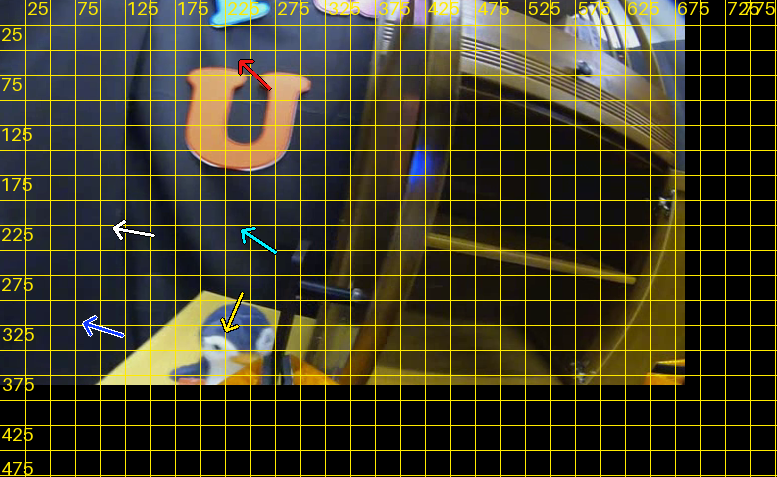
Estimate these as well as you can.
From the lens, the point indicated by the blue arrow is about 50.4 cm away.
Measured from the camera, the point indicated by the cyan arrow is 79.1 cm away.
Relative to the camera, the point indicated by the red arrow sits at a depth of 72.7 cm.
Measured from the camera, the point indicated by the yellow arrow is 31.9 cm away.
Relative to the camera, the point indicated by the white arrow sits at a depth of 61.4 cm.
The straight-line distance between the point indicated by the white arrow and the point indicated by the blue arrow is 28.3 cm.
